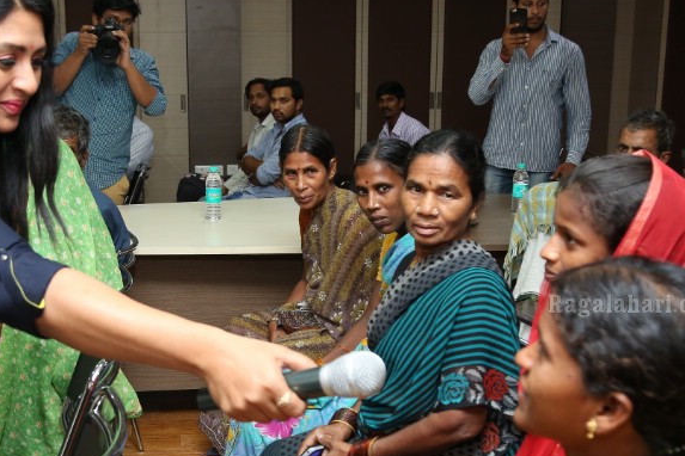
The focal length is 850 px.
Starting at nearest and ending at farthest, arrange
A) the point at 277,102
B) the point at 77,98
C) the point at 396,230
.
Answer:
the point at 396,230
the point at 77,98
the point at 277,102

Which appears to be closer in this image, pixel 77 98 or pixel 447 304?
pixel 447 304

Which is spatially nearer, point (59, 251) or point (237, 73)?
point (59, 251)

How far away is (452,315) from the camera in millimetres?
1562

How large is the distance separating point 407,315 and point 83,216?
77 cm

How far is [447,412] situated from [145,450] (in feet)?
4.91

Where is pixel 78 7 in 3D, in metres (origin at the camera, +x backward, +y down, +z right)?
(-6.00, -1.58, -1.89)

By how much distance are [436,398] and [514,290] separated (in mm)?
1167

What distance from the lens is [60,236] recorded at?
6.10 ft

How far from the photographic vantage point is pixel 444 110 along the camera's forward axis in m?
6.68

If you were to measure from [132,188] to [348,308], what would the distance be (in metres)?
2.54

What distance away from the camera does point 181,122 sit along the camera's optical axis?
20.5 feet

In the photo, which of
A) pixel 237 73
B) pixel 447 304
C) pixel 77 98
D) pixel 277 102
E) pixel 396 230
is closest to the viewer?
pixel 447 304

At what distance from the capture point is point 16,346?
5.57 ft

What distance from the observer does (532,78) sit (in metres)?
4.11

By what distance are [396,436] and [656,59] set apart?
229 inches

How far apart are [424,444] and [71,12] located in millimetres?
5296

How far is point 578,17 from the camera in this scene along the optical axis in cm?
662

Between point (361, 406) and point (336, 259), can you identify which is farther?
point (336, 259)

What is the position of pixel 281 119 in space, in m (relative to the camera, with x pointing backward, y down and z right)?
(-4.75, -0.60, -0.34)

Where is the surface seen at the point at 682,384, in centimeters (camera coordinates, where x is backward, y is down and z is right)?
(-90, 16, 34)

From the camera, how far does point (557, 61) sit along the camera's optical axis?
4.07 m

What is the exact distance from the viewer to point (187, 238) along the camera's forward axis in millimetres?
2868
